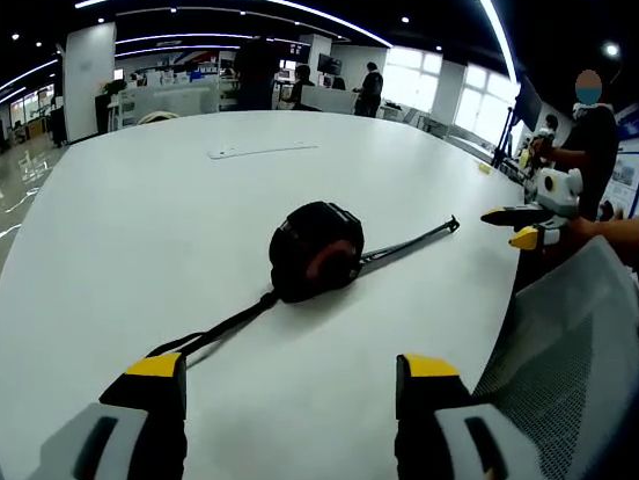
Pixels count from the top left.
> Camera-wise, pixel (314, 78) or pixel (494, 305), which is closer? Reply in plain English.
Checking pixel (314, 78) against pixel (494, 305), the one with less depth is pixel (494, 305).
> Which is more close to camera, pixel (174, 319) or pixel (292, 445)? Reply in plain English.
Of the two, pixel (174, 319) and pixel (292, 445), the one nearest the camera is pixel (292, 445).
> distance camera pixel (381, 46)
Reply in plain English.
Measured from the camera, pixel (381, 46) is 194.0 inches away.
> Guess how far pixel (259, 375) is from the lens. Reply in plain English.
From the viewpoint of this photo, pixel (259, 375) is 6.3 inches away.
> Pixel (197, 303) is how far from the camera? Reply in plain English.
Looking through the camera, pixel (197, 303) is about 7.8 inches away.
> Give an estimate of the distance between pixel (174, 319) and pixel (494, 305). Reply in plain English.
The direct distance between pixel (174, 319) and pixel (494, 305) works out to 15.1 inches.
> Please estimate how far pixel (381, 46) lies from pixel (197, 303). Reply in plain English.
The real-world distance between pixel (381, 46) and pixel (197, 303) is approximately 288.2 inches.
